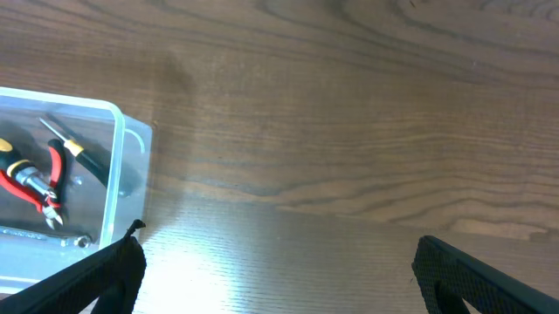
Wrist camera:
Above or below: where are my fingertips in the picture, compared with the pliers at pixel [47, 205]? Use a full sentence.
In the picture, the fingertips are below the pliers at pixel [47, 205].
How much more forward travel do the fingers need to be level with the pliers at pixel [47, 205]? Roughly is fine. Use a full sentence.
The along-axis distance from the fingertips to the pliers at pixel [47, 205] works out to 21 cm.
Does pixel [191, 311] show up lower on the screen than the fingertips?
Yes.
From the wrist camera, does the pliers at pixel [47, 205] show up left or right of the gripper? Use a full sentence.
Horizontally, the pliers at pixel [47, 205] are offset from the gripper to the left.
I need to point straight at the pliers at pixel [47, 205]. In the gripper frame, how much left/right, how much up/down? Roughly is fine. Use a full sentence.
In gripper coordinates, pointing the fingers straight at the pliers at pixel [47, 205] calls for a shift of 28 cm left and 12 cm down.
